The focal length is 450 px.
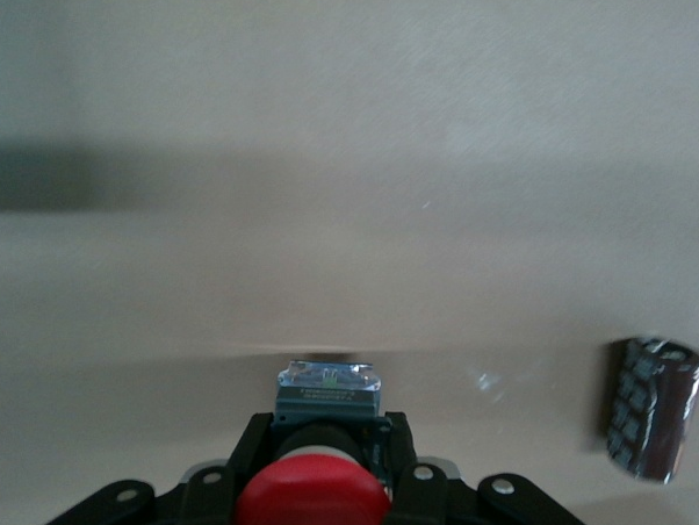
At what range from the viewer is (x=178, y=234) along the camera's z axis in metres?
0.171

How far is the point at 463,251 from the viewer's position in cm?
19.1

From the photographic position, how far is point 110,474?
0.194 metres

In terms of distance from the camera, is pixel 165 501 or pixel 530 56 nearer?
pixel 165 501

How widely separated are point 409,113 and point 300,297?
84mm

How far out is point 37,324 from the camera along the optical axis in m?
0.172

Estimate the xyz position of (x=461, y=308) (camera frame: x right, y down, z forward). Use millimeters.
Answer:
(50, 20, 198)

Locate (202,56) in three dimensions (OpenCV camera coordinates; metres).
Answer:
(-0.050, -0.071, 0.155)

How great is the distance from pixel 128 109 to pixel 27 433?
0.449 ft

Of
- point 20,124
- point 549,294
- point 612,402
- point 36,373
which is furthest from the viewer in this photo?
point 612,402

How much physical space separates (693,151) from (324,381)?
18.8cm

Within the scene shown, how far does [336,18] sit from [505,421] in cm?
19.4

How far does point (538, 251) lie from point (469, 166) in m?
0.051

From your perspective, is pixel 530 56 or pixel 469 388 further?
pixel 469 388

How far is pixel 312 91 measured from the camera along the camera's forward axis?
0.164 meters

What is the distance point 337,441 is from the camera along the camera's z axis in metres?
0.127

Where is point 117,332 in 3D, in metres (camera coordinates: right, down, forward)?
(-0.091, 0.028, 0.178)

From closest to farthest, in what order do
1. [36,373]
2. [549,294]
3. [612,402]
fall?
[36,373] → [549,294] → [612,402]

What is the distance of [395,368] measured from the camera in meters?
0.202

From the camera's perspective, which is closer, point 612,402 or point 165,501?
point 165,501

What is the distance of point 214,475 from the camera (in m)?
0.116

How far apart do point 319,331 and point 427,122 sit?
0.095 m

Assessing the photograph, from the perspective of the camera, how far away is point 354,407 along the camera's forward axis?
14.4 cm
